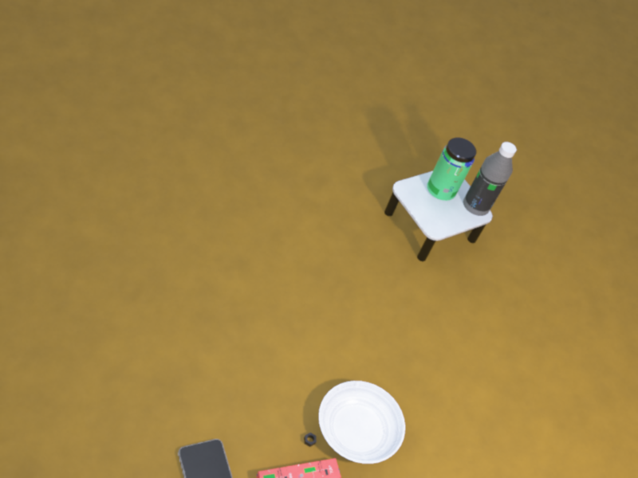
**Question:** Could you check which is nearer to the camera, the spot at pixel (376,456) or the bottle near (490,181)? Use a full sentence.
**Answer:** For the spot at pixel (376,456) versus the bottle near (490,181), closer to the camera is the spot at pixel (376,456).

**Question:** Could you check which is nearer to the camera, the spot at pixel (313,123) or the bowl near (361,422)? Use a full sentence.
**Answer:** For the spot at pixel (313,123) versus the bowl near (361,422), closer to the camera is the bowl near (361,422).

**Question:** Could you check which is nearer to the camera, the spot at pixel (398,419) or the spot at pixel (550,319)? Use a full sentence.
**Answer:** For the spot at pixel (398,419) versus the spot at pixel (550,319), closer to the camera is the spot at pixel (398,419).

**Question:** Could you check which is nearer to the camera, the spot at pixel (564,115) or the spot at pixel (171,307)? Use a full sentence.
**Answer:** For the spot at pixel (564,115) versus the spot at pixel (171,307), closer to the camera is the spot at pixel (171,307).

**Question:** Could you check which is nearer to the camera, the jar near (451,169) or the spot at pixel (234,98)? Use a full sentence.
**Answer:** For the jar near (451,169) versus the spot at pixel (234,98), closer to the camera is the jar near (451,169).

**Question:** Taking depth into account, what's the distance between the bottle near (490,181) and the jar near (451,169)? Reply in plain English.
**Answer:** Straight-line distance, the bottle near (490,181) to the jar near (451,169): 0.08 m.

